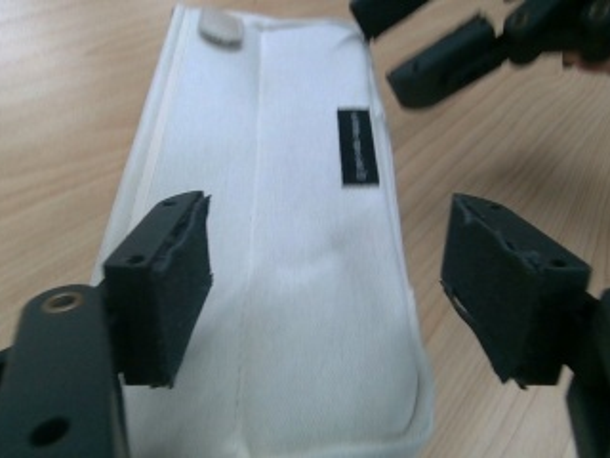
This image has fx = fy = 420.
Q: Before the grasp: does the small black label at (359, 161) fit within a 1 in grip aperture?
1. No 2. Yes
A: 2. Yes
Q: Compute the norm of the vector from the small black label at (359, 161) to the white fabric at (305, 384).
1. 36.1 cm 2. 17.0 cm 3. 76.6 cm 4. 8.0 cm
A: 4. 8.0 cm
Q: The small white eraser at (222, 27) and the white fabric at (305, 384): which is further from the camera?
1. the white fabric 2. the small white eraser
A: 2. the small white eraser
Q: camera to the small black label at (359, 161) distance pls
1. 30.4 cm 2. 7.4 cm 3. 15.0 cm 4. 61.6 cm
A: 3. 15.0 cm
